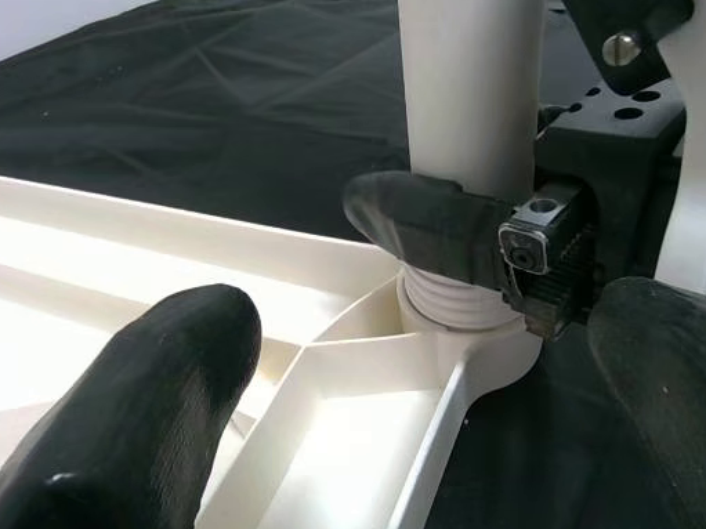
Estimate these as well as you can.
How far off is the spot at pixel 492,446 from whoever took this picture?

17.5 centimetres

Distance of the spot at pixel 210,235 from the lens?

22.8 centimetres

Quick one: depth of the spot at pixel 462,423?

18.1 centimetres

